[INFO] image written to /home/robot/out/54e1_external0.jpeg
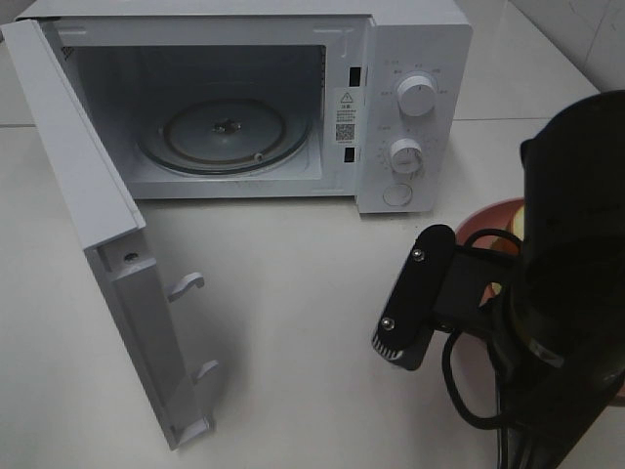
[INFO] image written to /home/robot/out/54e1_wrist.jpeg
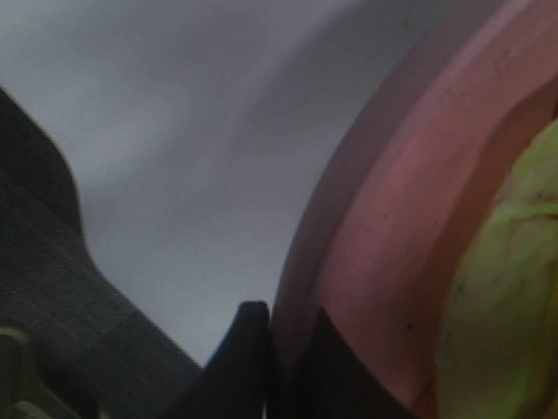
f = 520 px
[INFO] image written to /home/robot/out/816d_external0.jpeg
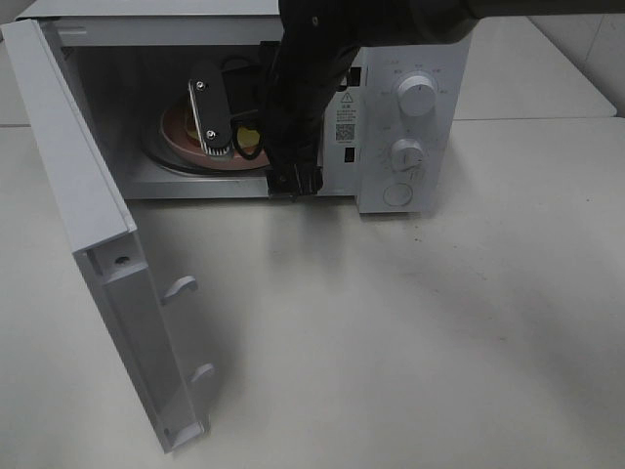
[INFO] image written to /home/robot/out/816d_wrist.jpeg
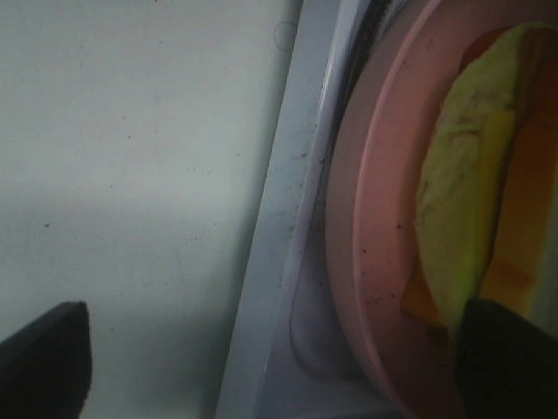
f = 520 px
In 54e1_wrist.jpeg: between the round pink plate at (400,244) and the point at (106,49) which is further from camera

point at (106,49)

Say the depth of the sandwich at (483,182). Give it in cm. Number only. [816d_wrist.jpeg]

21

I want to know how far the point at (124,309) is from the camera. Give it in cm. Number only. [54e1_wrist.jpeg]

110

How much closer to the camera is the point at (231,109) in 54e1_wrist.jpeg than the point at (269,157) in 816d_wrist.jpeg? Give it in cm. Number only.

4

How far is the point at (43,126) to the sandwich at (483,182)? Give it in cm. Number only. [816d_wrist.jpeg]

17

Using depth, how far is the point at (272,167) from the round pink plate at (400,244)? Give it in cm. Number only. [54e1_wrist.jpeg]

12

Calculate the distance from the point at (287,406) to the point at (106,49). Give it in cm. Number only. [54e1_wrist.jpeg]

14

